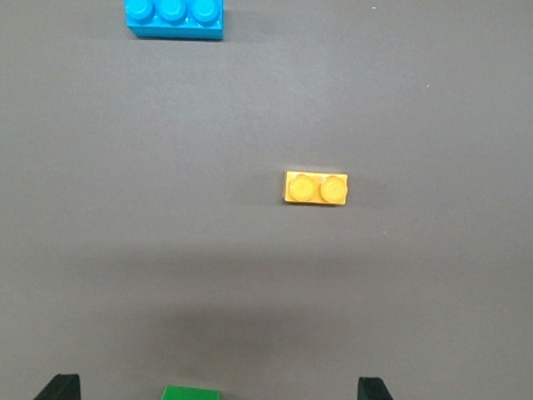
How wide does the yellow block measure? Give it in millimeters. Answer in a sentence.
That'd be about 31 millimetres.
From end to end, how long is the yellow block? Give it in millimeters. Tell me briefly.
Around 62 millimetres long.
